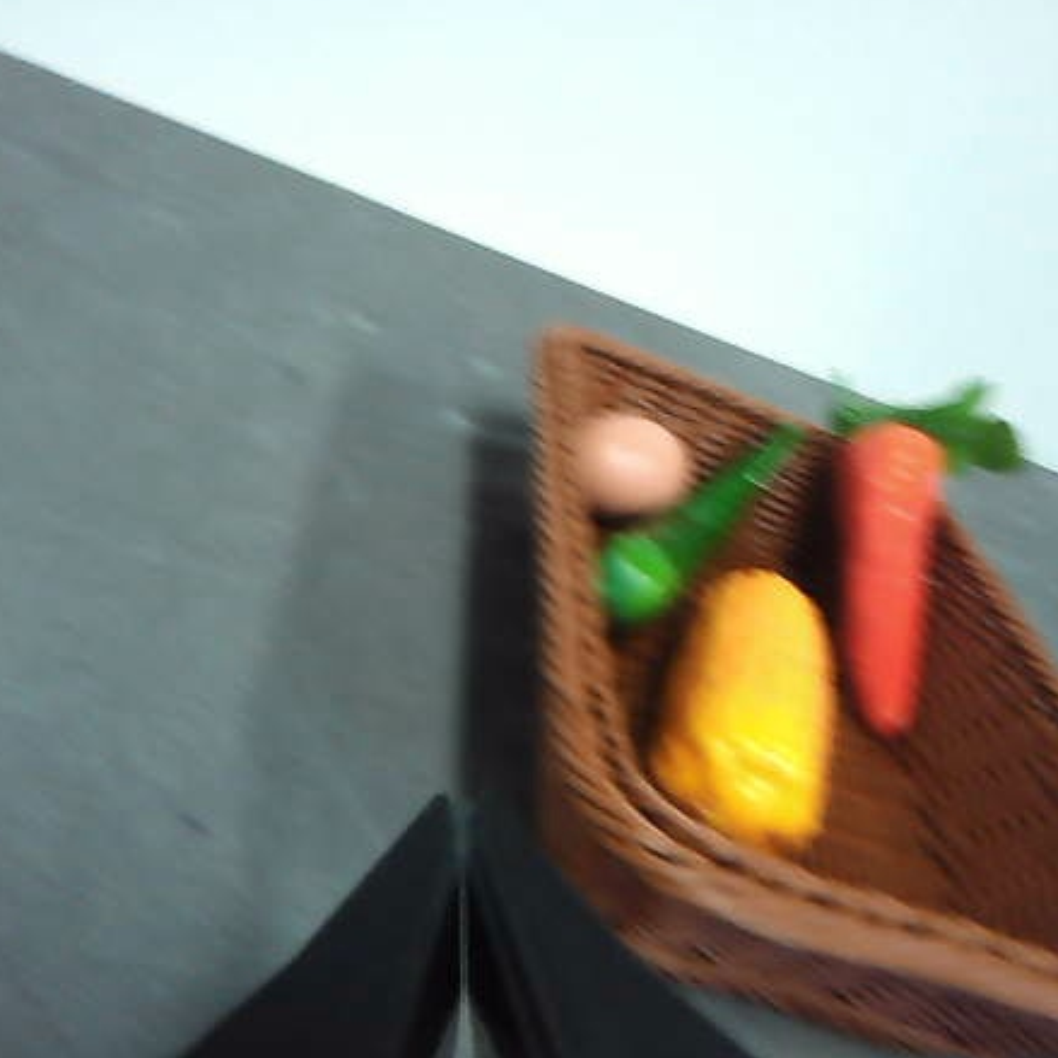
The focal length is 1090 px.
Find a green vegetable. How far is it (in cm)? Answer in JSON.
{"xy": [688, 533], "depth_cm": 40.7}
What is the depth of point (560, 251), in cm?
76.1
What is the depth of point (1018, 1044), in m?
0.28
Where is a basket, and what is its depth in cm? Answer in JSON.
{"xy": [830, 948], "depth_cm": 22.8}
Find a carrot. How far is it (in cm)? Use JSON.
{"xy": [885, 574], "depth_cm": 42.7}
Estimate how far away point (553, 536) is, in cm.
31.4
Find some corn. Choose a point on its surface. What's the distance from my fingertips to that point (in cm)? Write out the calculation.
Where the fingertips would meet: pixel (472, 823), depth ~ 12.3 cm
Corn: pixel (748, 704), depth ~ 29.7 cm
Forward = object depth - fingertip depth = 29.7 - 12.3 = 17.4 cm
Right of the fingertips ~ 7.6 cm
Down from the fingertips ~ 1.0 cm
Total distance = sqrt(forward**2 + right**2 + down**2) = sqrt(17.4**2 + 7.6**2 + 1.0**2) = 19.0 cm
